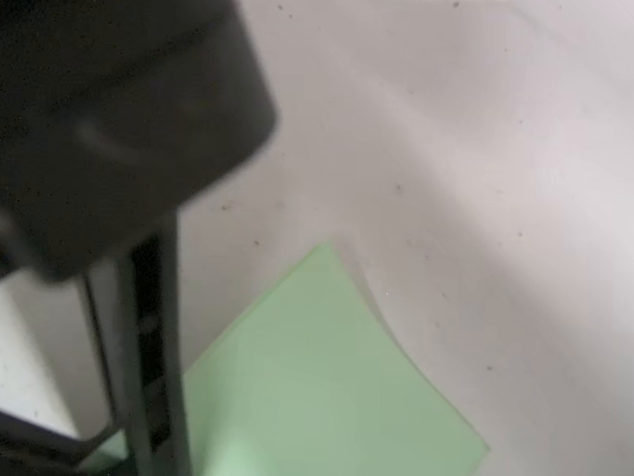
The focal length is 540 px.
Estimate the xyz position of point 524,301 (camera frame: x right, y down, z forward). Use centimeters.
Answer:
(5.3, 1.5, 13.2)

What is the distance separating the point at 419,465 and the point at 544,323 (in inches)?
1.81

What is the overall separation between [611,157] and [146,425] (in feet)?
0.477

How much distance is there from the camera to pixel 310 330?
5.02 inches

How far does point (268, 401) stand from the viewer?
11.9 cm

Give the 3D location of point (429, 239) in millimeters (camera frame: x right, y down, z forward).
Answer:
(30, 0, 141)

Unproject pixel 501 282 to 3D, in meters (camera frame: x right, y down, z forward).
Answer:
(0.048, 0.011, 0.135)

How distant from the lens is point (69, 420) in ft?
0.381

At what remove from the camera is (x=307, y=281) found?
0.439 ft

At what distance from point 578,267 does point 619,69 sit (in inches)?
3.23

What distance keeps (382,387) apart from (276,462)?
1.08 inches

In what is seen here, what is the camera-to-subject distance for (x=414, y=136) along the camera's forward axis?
0.159m

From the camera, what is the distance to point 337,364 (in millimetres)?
123

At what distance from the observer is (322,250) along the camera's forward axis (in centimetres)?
13.8

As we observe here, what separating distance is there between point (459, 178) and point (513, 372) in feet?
0.175

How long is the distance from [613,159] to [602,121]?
0.015m

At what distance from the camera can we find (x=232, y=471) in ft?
0.367

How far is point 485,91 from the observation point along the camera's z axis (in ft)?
0.560
